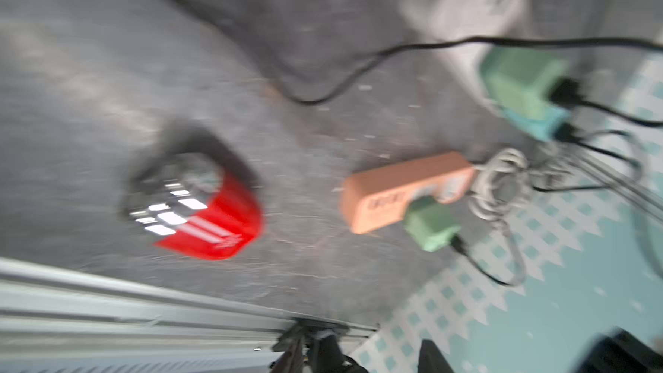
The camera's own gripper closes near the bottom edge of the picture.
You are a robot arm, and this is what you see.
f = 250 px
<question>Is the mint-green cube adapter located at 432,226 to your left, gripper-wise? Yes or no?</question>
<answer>No.</answer>
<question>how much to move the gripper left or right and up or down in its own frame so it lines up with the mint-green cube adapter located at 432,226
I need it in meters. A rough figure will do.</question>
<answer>Right: 0.07 meters; down: 0.03 meters.</answer>
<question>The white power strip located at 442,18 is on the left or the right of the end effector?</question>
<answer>Right.</answer>
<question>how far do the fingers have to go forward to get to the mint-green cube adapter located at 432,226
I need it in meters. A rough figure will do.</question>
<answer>0.15 meters.</answer>
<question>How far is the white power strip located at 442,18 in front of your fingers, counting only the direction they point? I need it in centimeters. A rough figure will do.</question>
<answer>11 centimeters.</answer>
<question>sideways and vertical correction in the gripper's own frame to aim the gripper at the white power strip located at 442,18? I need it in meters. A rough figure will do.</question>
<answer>Right: 0.05 meters; up: 0.12 meters.</answer>
